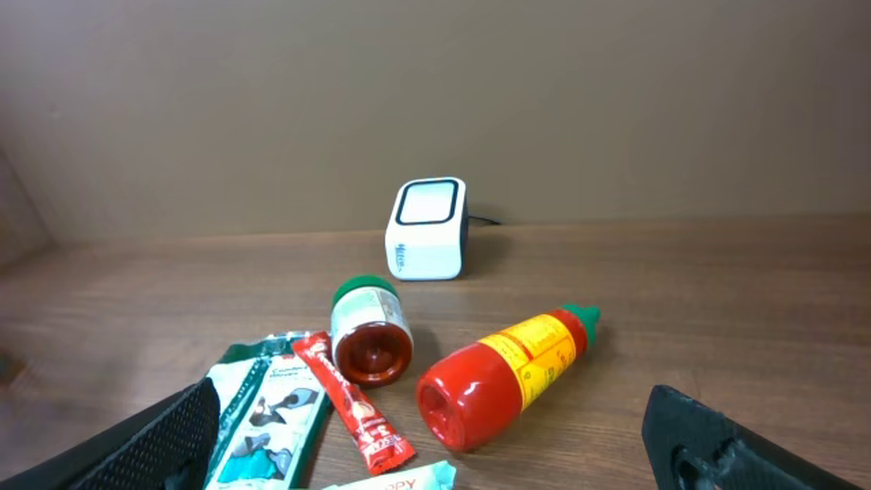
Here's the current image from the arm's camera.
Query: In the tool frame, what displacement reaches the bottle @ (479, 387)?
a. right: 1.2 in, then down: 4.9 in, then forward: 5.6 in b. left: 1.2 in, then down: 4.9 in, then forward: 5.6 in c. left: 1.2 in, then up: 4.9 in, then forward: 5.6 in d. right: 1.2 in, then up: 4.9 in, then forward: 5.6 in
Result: a.
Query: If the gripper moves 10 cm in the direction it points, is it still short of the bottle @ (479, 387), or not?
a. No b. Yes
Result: b.
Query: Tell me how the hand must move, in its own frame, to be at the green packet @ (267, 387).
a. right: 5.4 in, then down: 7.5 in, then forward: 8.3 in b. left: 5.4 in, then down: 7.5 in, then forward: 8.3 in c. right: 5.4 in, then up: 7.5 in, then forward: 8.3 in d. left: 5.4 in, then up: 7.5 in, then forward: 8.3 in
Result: b.
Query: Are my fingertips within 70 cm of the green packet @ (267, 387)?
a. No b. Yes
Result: b.
